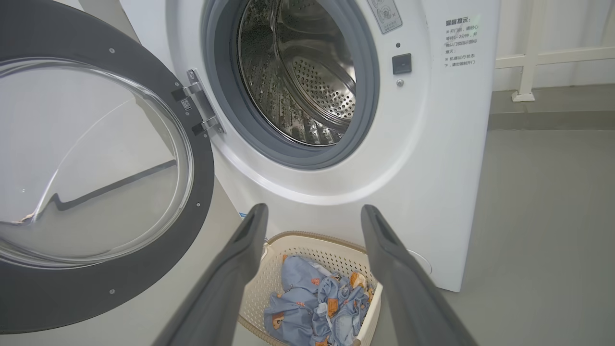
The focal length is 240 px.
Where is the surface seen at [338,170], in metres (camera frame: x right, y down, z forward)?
(0.061, -0.005, 0.439)

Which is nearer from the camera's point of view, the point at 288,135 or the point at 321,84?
the point at 288,135

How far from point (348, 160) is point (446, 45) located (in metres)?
0.22

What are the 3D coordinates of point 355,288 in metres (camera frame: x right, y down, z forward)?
(0.097, 0.221, 0.454)

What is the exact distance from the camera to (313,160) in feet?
1.49

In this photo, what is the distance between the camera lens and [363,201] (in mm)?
421

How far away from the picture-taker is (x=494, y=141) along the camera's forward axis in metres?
0.83

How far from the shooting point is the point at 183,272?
72.9 cm

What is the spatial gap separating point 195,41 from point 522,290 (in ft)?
2.53

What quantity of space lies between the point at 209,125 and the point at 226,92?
9.0 cm

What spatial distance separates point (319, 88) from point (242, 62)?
24.7 cm

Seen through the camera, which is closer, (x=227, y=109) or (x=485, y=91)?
(x=485, y=91)

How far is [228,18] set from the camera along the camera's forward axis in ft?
1.28

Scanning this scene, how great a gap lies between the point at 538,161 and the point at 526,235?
0.32 metres

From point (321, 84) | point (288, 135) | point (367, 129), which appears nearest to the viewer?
point (367, 129)

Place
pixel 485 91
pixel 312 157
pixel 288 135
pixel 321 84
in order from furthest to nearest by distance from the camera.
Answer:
1. pixel 321 84
2. pixel 288 135
3. pixel 312 157
4. pixel 485 91

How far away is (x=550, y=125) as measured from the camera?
2.622 feet

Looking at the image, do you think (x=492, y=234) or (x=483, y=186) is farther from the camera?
(x=483, y=186)

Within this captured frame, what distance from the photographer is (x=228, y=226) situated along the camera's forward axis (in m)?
0.83

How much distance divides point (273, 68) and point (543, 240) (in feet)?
2.45

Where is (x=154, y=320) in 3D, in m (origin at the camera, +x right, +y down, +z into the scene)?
(-0.403, 0.394, 0.619)

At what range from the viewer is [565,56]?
2.426 ft

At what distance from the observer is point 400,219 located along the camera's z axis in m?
0.41
